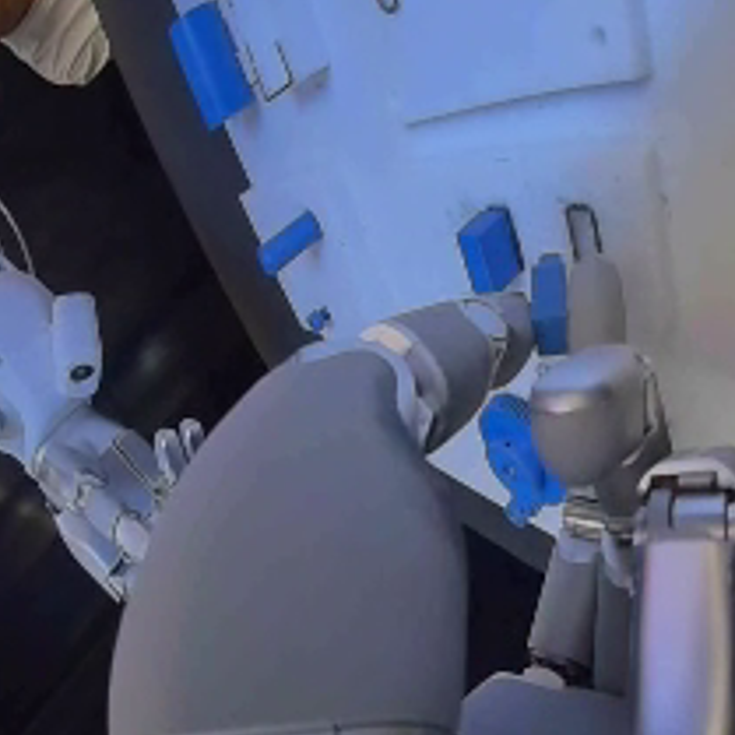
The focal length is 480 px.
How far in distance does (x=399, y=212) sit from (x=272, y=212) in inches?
5.75

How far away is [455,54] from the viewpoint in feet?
0.474

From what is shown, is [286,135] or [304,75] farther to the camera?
[286,135]

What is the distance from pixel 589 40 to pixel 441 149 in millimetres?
84

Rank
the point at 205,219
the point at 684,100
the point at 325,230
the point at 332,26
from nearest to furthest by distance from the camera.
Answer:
the point at 684,100 → the point at 332,26 → the point at 325,230 → the point at 205,219

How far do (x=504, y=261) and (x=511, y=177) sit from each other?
0.025 meters

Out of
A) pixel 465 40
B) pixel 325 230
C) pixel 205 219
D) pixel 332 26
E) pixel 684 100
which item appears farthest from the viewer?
pixel 205 219

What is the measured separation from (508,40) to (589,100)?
28 mm

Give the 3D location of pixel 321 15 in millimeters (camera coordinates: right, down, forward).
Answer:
(-27, -127, 202)

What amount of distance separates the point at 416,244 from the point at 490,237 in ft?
0.253

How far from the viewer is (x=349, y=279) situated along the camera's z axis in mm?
299

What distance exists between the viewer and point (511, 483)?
0.251 meters

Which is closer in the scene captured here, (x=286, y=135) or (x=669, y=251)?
(x=669, y=251)

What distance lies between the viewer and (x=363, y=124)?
222 millimetres

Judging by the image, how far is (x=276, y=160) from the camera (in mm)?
323

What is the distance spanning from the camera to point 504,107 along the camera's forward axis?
0.149 meters

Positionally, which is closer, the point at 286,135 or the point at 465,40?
the point at 465,40

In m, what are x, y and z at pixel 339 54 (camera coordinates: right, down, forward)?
(-0.018, -0.114, 0.207)

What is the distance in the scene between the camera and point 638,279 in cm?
13.2

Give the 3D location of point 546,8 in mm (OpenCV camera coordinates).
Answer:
(43, -78, 110)

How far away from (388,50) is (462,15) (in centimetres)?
4.3

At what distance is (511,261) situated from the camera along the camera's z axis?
168mm

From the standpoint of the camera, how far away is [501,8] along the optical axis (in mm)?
121
